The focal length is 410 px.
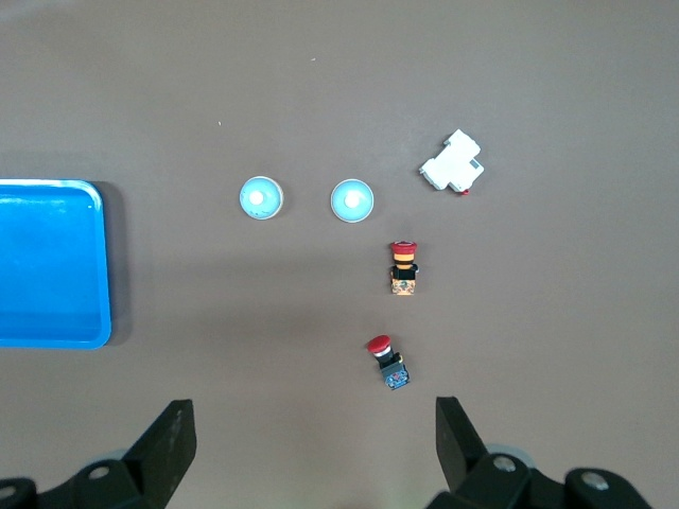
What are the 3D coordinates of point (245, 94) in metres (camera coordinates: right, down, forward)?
(-0.143, -0.239, 0.605)

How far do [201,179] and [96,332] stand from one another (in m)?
0.30

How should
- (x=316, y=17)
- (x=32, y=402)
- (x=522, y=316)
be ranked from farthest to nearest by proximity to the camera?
1. (x=32, y=402)
2. (x=522, y=316)
3. (x=316, y=17)

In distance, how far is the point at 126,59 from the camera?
1.988 feet

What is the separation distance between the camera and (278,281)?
2.109ft

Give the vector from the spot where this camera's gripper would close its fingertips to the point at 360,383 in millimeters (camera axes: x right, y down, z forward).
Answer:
(40, 145, 496)

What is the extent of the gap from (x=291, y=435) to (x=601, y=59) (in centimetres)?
73.7

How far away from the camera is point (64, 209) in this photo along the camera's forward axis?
0.64 metres

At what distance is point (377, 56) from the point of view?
58.8cm

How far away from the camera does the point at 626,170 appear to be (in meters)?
0.59

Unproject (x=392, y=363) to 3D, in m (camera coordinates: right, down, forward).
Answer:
(0.077, 0.164, 0.630)

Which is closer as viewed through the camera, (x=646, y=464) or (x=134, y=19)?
(x=134, y=19)

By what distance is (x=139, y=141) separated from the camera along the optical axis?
622 mm

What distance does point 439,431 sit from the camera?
0.475 feet

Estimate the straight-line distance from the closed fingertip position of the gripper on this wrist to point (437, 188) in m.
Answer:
0.47

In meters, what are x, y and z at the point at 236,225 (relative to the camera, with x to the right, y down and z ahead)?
(-0.163, -0.048, 0.633)

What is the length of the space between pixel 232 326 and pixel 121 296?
0.615 ft

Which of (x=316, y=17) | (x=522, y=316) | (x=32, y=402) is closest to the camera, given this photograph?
(x=316, y=17)

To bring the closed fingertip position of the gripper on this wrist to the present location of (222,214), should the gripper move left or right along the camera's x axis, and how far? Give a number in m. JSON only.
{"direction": "left", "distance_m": 0.174}

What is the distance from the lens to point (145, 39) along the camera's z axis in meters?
0.60

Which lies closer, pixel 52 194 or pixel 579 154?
pixel 579 154

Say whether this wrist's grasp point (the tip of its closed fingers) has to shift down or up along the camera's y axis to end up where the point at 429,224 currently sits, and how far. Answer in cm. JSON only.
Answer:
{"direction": "up", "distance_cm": 10.8}

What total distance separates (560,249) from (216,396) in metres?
0.59

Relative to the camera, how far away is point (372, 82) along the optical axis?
0.59 metres

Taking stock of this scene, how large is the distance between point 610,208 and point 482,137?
0.22 m

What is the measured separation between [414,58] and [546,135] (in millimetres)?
221
